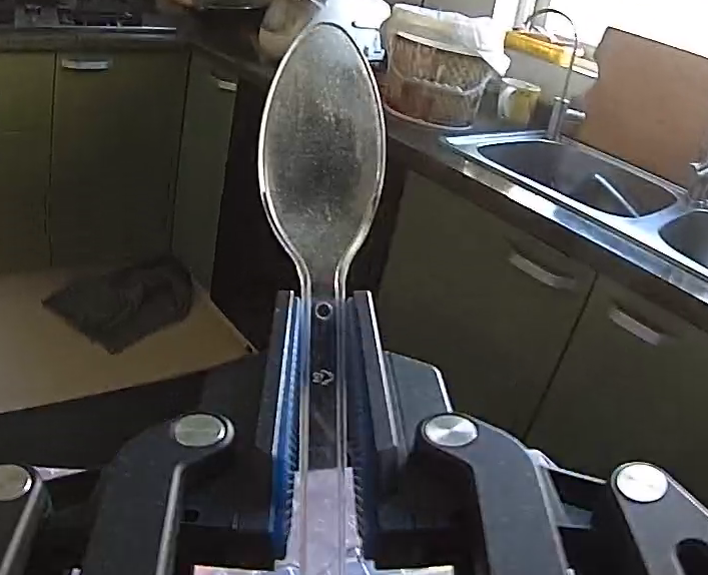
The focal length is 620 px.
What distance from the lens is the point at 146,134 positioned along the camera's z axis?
1.664 m

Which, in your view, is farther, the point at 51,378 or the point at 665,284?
the point at 51,378

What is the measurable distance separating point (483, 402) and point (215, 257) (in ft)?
3.124

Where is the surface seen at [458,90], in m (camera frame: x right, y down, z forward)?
(0.206, -0.376, 1.140)

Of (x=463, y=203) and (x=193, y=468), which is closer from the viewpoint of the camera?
(x=193, y=468)

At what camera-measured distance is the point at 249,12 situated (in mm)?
1758

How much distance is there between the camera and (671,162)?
1161 mm

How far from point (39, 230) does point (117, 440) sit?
2.242 ft

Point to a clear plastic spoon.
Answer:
(322, 132)

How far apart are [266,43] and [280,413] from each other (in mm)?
1491

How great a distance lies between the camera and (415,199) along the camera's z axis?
1071 mm

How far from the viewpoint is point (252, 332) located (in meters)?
1.661

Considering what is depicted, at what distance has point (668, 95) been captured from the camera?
1.163 m

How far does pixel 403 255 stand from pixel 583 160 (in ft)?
1.470

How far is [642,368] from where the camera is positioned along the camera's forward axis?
0.797 m

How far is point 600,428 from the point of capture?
2.862 feet

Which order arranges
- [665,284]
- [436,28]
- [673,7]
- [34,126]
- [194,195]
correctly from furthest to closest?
[194,195], [34,126], [673,7], [436,28], [665,284]

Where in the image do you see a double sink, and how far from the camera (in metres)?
[666, 217], 0.958 metres

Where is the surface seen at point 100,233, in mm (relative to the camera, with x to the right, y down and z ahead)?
(-764, -142, 1752)
